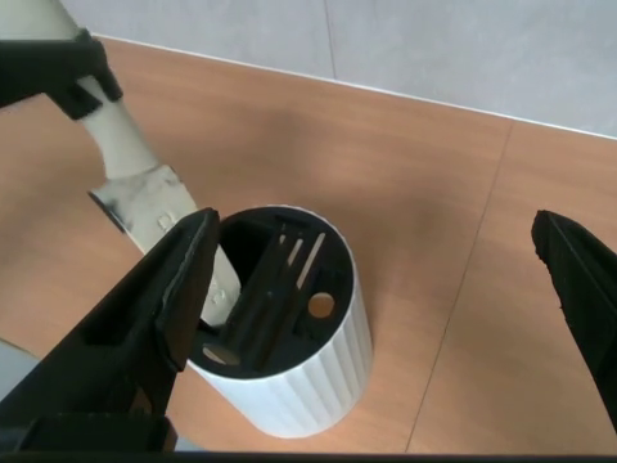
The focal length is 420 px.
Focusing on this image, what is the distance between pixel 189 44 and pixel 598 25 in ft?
2.398

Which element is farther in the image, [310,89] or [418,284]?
[310,89]

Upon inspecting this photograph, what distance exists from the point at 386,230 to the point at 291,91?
361 mm

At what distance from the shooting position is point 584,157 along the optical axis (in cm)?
57.6

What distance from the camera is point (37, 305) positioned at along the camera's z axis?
1.965 feet

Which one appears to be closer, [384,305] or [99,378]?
[99,378]

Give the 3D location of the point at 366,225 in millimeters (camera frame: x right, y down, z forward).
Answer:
(82, -9, 581)

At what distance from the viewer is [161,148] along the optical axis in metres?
0.736

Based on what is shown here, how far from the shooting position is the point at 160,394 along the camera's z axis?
8.5 cm

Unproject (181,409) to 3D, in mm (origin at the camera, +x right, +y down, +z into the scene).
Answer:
(-139, 197, 478)

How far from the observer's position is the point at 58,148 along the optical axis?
795mm

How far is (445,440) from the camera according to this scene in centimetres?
41.5

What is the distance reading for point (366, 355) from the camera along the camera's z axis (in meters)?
0.409

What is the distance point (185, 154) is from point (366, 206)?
0.330 m

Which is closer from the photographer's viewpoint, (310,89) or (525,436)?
(525,436)

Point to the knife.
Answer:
[118,135]

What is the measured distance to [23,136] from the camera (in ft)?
2.741

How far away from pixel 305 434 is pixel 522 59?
1.821ft
